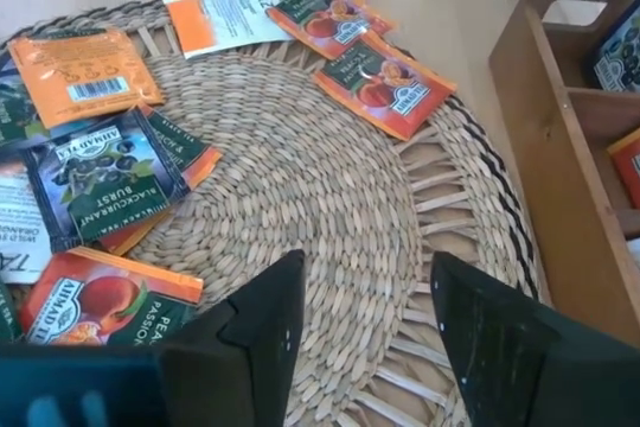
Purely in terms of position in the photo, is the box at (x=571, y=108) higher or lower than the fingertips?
Higher.
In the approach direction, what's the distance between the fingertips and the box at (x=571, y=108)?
About 0.119 metres.
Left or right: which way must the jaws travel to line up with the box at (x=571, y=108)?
Right.
